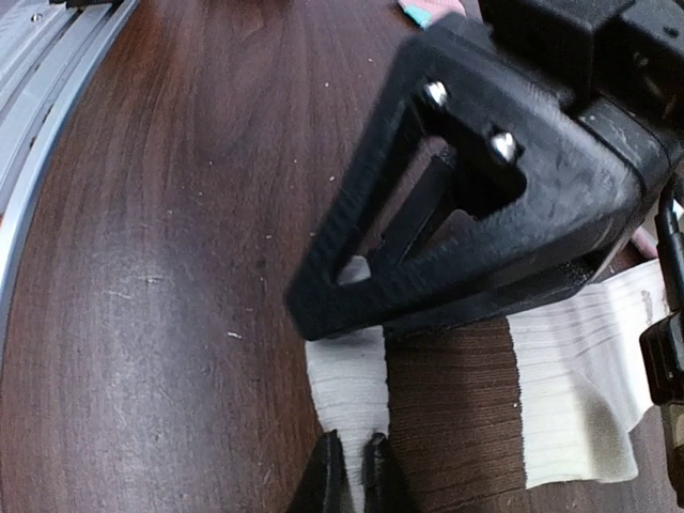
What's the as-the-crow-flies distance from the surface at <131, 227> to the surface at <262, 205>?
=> 0.050 meters
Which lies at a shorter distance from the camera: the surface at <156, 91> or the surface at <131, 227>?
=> the surface at <131, 227>
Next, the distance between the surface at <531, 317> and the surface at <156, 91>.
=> 0.206 meters
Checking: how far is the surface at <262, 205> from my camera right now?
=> 0.134 meters
